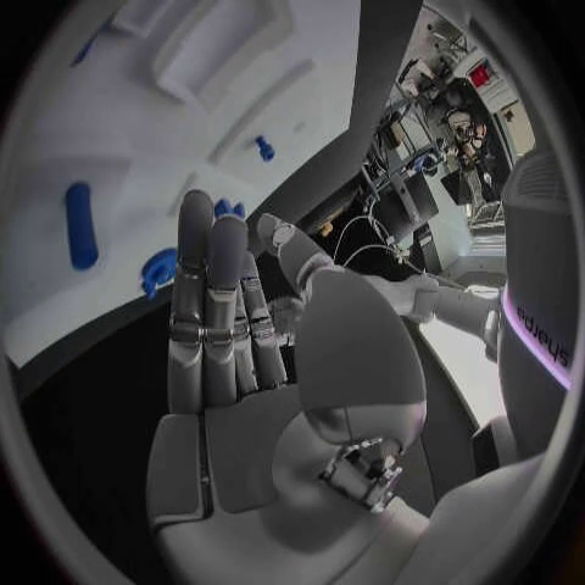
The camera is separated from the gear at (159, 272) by 7.5 in.
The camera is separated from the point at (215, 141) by 4.2 in.
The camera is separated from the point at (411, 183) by 37.2 in.
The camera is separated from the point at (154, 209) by 4.5 in.
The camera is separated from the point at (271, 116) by 4.7 in.
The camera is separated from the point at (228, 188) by 7.1 in.
